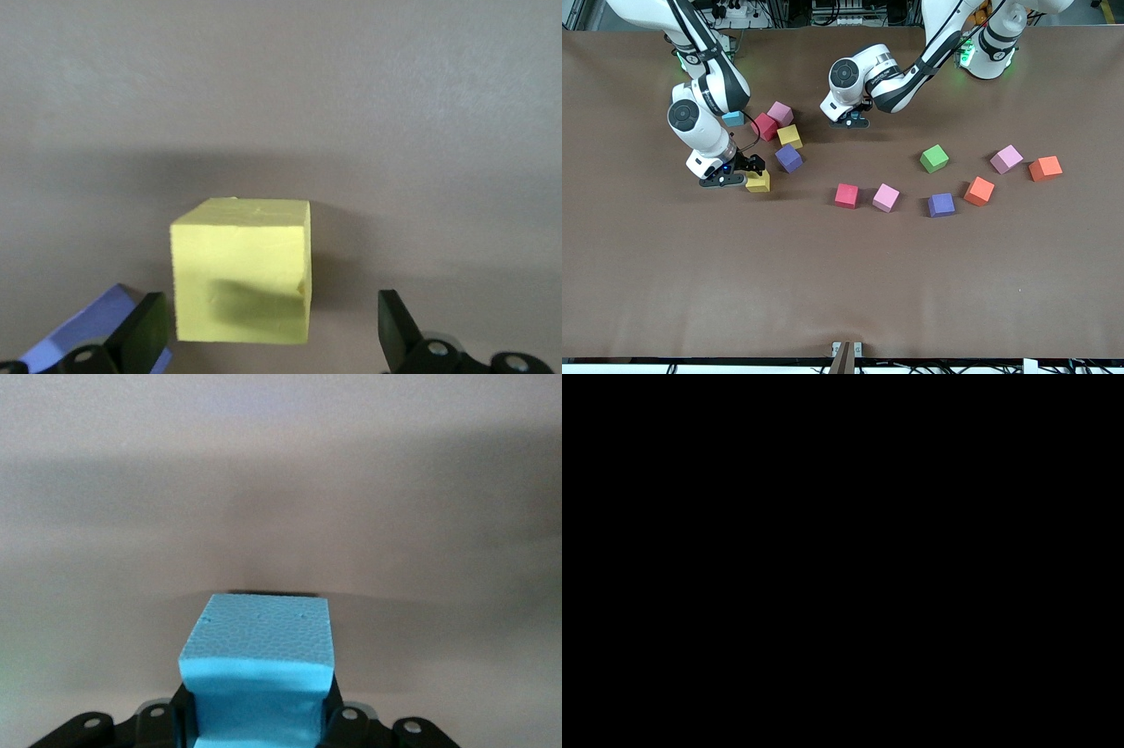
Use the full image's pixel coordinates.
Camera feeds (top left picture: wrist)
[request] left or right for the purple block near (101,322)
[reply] Left.
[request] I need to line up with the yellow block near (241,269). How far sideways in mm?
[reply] Left by 15 mm.
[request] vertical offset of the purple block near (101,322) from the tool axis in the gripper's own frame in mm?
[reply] Down by 38 mm.
